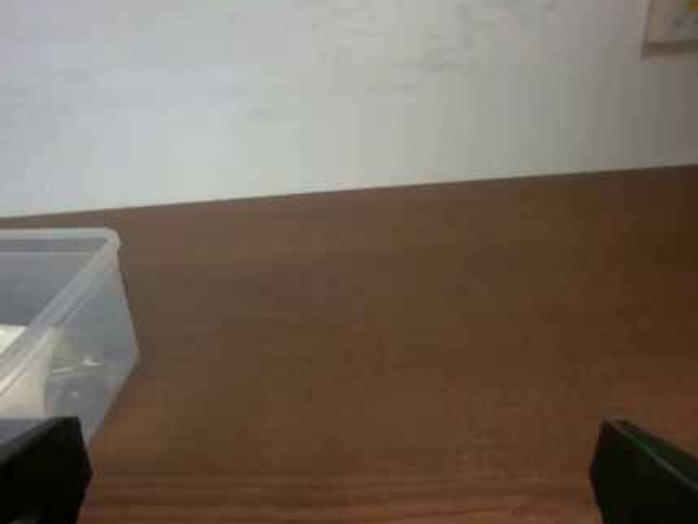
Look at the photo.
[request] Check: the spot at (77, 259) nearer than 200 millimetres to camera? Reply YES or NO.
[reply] NO.
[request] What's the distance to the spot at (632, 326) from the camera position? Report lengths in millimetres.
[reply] It's roughly 383 millimetres from the lens.
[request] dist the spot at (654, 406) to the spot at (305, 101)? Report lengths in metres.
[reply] Roughly 0.436 metres in a straight line.
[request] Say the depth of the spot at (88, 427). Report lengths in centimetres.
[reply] Roughly 32.1 centimetres from the viewpoint.
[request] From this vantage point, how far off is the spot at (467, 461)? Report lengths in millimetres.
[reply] About 294 millimetres from the camera.
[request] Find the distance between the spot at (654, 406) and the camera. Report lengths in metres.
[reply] Close to 0.319 metres.
